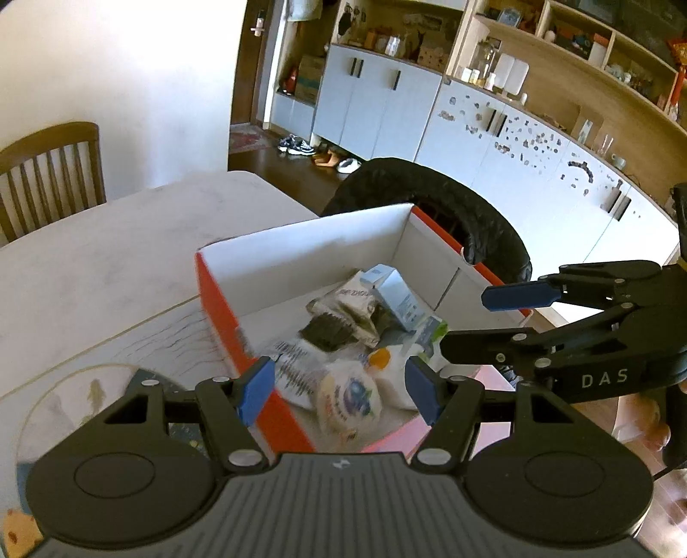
**Given 1 meter, is the point at <336, 12> nearer the camera than that? Return a boolean.**
false

**Distance of the point at <339, 174> from the lens? Answer in meters. Just the number.**
2.4

**Need depth of the point at <468, 77> from the camera. Answer in meters. Just the number.**
1.6

**So how far away from us is the point at <247, 326> in this picture? Answer in meters. Just the number.**
0.4

**Is the gap between the camera and the point at <134, 297> smaller than 0.1 meters? Return a boolean.**
false

**Is the separation between the point at <359, 121> and the camera under 1 meter? Return a boolean.**
false

**How much distance lies between the point at <336, 12> and the point at <134, 297>, point to point? Answer in meters. Just the number.**
2.6

**In three-dimensional space, how far apart are the point at <468, 77> and the point at <598, 298>? Answer in meters. Just the number.**
2.0

